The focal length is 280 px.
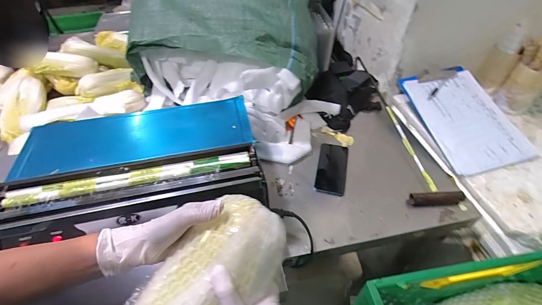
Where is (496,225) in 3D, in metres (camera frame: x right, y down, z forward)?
(0.502, 0.163, 0.648)

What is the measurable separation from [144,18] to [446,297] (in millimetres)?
1033

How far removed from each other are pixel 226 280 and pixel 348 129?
0.650 metres

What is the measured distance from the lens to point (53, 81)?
902mm

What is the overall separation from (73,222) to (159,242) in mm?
248

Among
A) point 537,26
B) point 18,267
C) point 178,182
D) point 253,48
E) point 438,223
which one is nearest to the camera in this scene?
point 18,267

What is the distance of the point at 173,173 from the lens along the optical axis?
53.7 cm

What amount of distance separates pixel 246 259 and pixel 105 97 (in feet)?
2.494

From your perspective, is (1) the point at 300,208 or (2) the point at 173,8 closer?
(1) the point at 300,208

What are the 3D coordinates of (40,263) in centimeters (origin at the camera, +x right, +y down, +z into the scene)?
(-26.8, 12.9, 31.8)

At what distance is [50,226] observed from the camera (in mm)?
466

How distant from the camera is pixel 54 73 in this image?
891 mm

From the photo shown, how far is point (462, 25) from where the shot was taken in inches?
31.49

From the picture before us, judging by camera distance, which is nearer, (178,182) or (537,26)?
(178,182)

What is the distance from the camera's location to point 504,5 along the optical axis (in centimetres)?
77.0

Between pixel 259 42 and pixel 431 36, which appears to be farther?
pixel 431 36

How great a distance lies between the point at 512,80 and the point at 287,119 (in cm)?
65.3

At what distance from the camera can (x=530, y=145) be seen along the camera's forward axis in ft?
2.465

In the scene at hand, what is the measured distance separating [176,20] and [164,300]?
730 millimetres

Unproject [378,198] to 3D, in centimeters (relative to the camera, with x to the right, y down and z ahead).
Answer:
(25.0, 10.7, 66.4)

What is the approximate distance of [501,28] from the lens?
0.812 m

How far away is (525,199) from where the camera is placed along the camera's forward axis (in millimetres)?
656

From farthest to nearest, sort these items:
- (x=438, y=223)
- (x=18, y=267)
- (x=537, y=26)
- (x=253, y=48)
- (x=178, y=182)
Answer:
1. (x=537, y=26)
2. (x=253, y=48)
3. (x=438, y=223)
4. (x=178, y=182)
5. (x=18, y=267)
